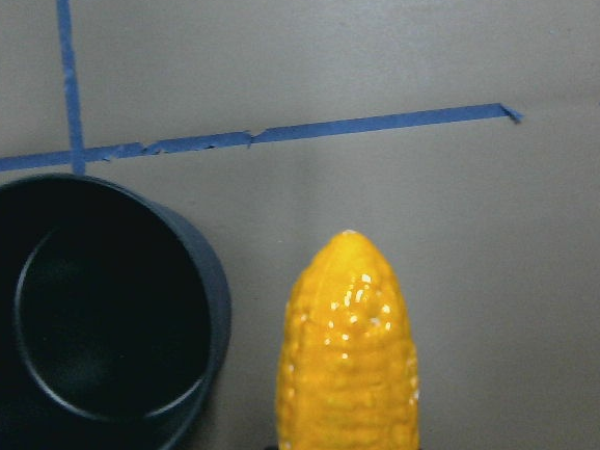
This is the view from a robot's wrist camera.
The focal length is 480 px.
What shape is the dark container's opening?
Round
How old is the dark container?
I can't tell the dark container's age from a photo.
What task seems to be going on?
Putting corn in a pot
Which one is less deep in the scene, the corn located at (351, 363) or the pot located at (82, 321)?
corn
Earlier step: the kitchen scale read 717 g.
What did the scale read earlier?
The scale read 717 g.
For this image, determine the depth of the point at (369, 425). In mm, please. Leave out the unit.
168
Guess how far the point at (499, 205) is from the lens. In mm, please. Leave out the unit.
342
